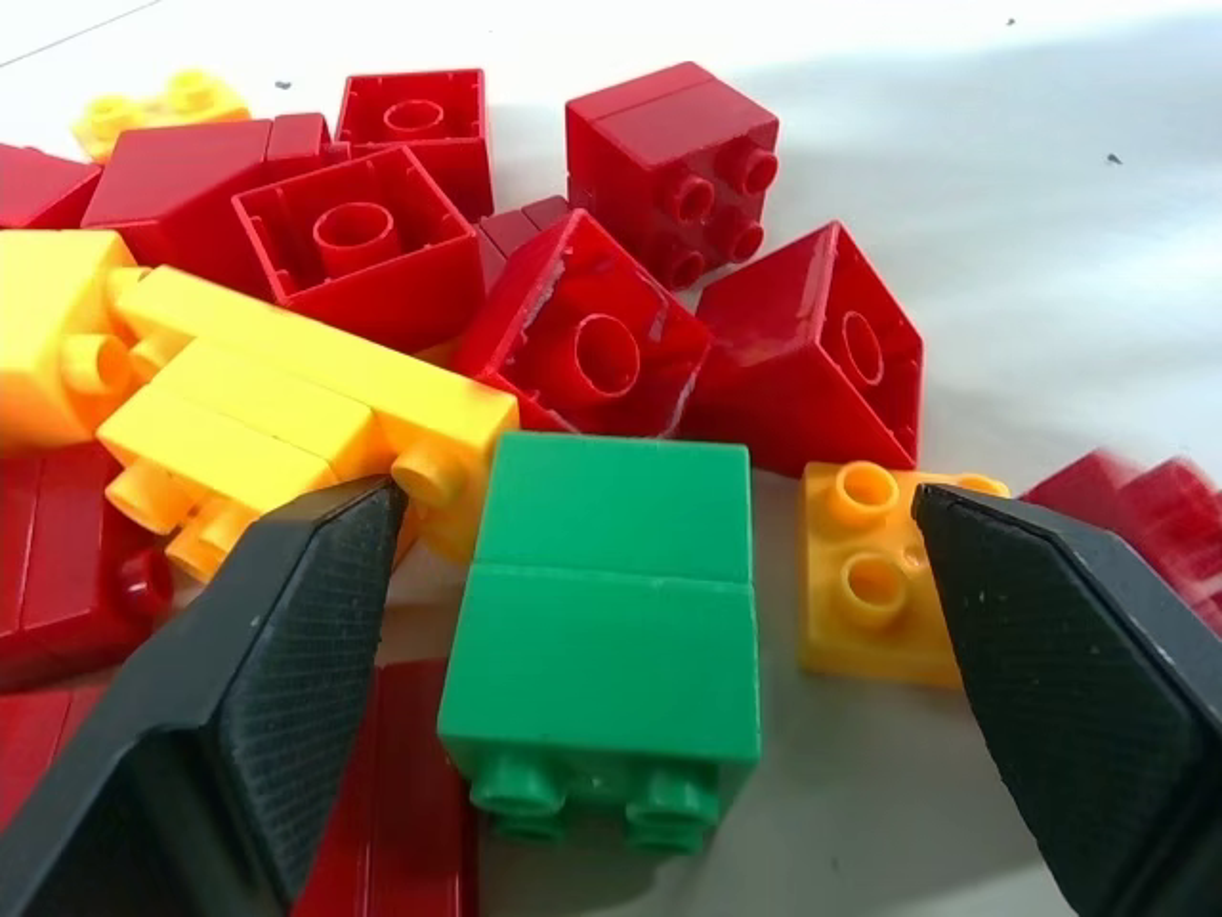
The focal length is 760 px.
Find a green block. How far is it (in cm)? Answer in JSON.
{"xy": [608, 640], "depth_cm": 8.1}
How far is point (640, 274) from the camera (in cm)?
11.7
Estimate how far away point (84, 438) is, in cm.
10.7
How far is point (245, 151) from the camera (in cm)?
13.3
